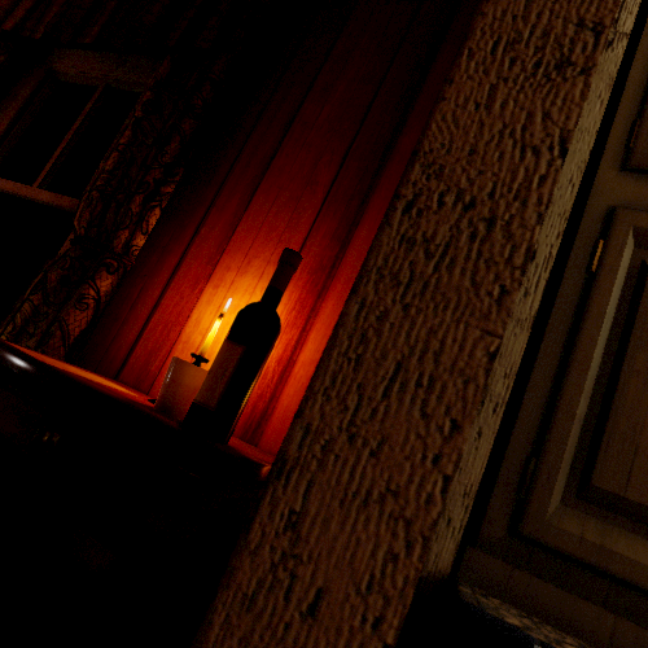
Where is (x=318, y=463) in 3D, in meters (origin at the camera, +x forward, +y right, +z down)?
(0.54, -0.01, 0.19)

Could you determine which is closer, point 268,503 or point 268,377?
point 268,503

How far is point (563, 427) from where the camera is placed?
0.64 metres

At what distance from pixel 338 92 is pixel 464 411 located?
164 centimetres

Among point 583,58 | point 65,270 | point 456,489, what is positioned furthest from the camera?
point 65,270

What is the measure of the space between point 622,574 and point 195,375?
90 cm

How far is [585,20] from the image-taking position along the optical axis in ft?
2.35

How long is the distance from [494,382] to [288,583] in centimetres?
43

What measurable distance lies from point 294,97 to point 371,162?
0.52 m

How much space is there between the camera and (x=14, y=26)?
2.19m

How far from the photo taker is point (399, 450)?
52 cm

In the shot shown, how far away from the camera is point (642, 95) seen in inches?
33.0

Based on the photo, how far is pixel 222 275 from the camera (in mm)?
1561

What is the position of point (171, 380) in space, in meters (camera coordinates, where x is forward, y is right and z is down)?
(1.01, -0.37, 0.14)

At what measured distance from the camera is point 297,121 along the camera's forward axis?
69.6 inches

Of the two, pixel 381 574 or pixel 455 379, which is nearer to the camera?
pixel 381 574

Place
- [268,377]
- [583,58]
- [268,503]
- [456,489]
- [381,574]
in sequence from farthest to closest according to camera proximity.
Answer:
[268,377] → [583,58] → [456,489] → [268,503] → [381,574]

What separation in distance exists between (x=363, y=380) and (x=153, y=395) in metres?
1.10

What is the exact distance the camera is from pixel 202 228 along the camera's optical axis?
1673 mm

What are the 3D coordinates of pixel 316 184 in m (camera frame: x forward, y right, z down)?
(1.61, -0.03, -0.52)

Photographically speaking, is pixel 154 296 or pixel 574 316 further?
pixel 154 296

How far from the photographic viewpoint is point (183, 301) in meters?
1.56

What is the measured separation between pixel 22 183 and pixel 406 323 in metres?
2.36
